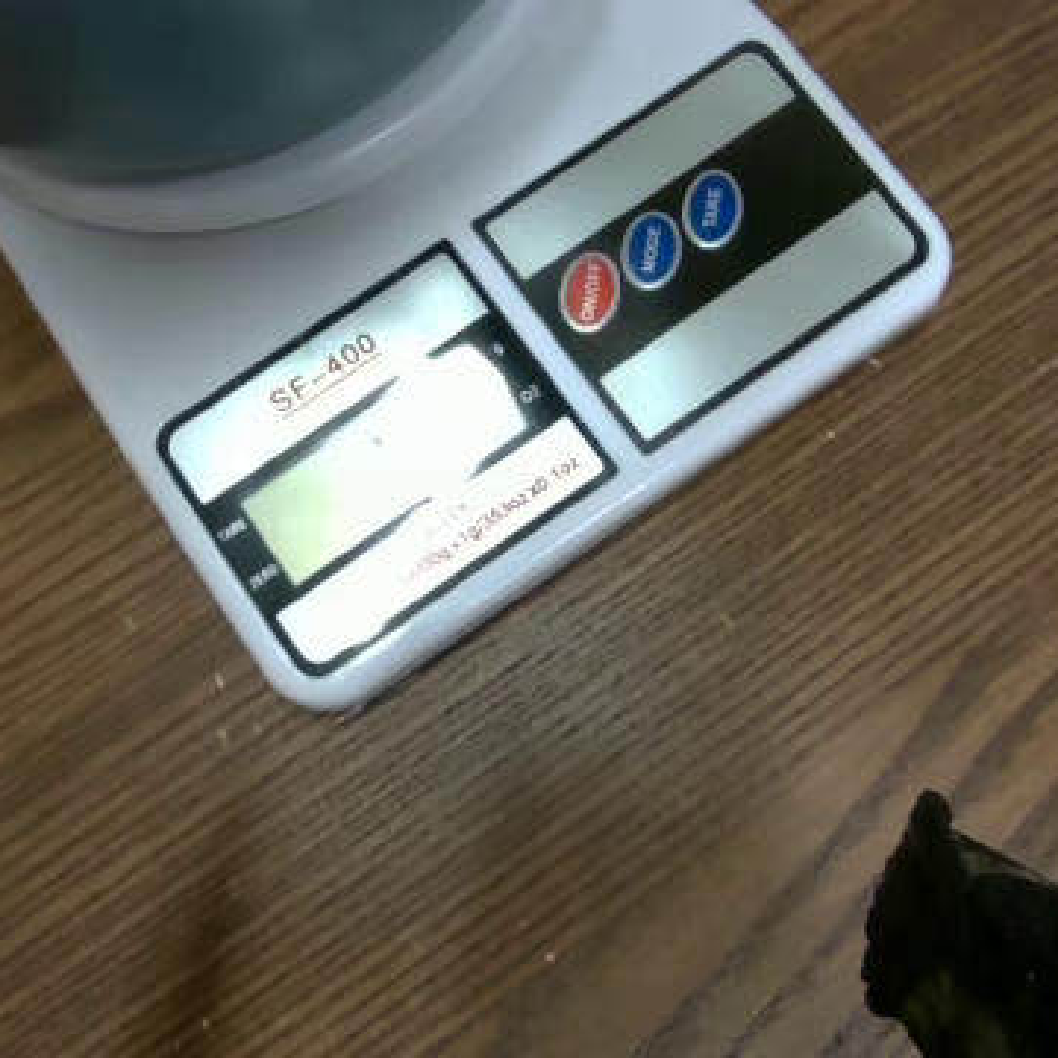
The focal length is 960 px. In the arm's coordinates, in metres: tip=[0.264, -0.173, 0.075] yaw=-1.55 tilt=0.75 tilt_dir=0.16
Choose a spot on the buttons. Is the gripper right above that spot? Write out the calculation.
Buttons: at (650, 254)
Where the gripper would land: (492, 843)
Error right in the image ≈ 0.032 m
Error up in the image ≈ 0.106 m
Image right, in the arm's axes = (cos(yaw), sin(yaw)) = (cos(-1.55), sin(-1.55)) = (0.021, -1.000)
Image up, in the arm's axes = (-sin(yaw), cos(yaw)) = (1.000, 0.021)
Move = error right × image right + error up × image up = 0.032 × (0.021, -1.000) + 0.106 × (1.000, 0.021) = (0.107, -0.030) m
Goal = tip + move = (0.264, -0.173) + (0.107, -0.030) = (0.371, -0.203) m
Distance to move = √(0.107² + (-0.030)²) = 0.111 m
Lined up (within 0.02 m)? 0.111 ≥ 0.02, so no
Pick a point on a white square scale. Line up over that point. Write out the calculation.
White square scale: at (383, 474)
Where the gripper would land: (492, 843)
Error right in the image ≈ -0.019 m
Error up in the image ≈ 0.064 m
Image right, in the arm's axes = (cos(yaw), sin(yaw)) = (cos(-1.55), sin(-1.55)) = (0.021, -1.000)
Image up, in the arm's axes = (-sin(yaw), cos(yaw)) = (1.000, 0.021)
Move = error right × image right + error up × image up = -0.019 × (0.021, -1.000) + 0.064 × (1.000, 0.021) = (0.064, 0.020) m
Goal = tip + move = (0.264, -0.173) + (0.064, 0.020) = (0.328, -0.153) m
Distance to move = √(0.064² + 0.020²) = 0.067 m
Lined up before moving (within 0.02 m)? 0.067 ≥ 0.02, so no
